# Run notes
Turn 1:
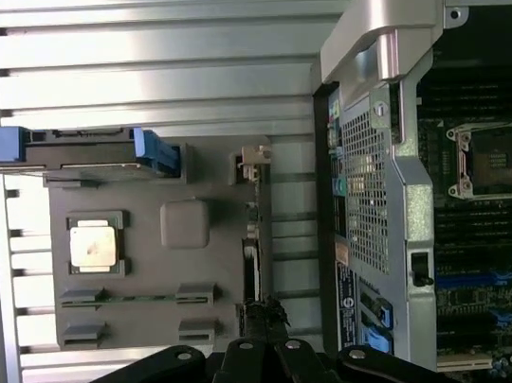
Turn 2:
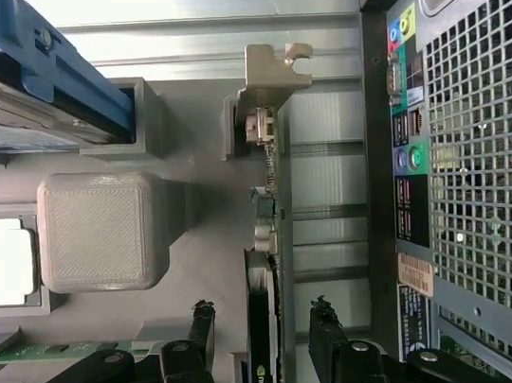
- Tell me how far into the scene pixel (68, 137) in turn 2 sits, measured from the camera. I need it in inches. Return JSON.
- {"answer_in": 6.6}
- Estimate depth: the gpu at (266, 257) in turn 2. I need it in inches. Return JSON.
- {"answer_in": 6.3}
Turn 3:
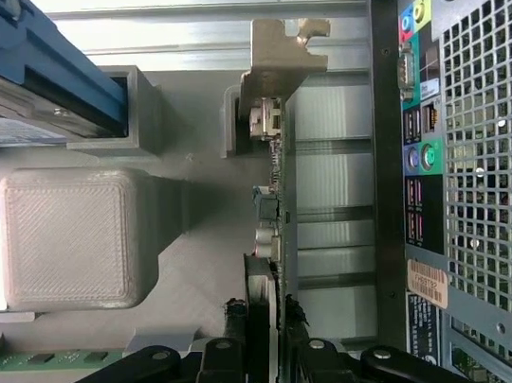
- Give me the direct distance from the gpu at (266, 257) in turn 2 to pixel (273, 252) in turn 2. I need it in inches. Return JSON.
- {"answer_in": 0.2}
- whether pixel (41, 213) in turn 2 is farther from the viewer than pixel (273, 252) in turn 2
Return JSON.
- {"answer": false}
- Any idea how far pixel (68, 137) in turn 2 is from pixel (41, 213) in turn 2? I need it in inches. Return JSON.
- {"answer_in": 3.7}
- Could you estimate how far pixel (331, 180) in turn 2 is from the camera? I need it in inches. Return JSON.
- {"answer_in": 9.3}
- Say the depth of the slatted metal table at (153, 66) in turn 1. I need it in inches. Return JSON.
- {"answer_in": 14.6}
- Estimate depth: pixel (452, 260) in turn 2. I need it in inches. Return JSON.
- {"answer_in": 6.6}
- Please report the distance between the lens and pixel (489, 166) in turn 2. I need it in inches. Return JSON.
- {"answer_in": 5.6}
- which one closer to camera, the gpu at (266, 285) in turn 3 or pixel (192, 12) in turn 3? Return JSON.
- {"answer": "gpu at (266, 285) in turn 3"}
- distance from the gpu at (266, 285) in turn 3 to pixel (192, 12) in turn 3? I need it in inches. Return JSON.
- {"answer_in": 6.4}
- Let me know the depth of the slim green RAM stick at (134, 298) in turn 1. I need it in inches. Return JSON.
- {"answer_in": 13.8}
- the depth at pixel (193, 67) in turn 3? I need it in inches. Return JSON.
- {"answer_in": 8.5}
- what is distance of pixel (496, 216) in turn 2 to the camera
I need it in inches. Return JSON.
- {"answer_in": 5.4}
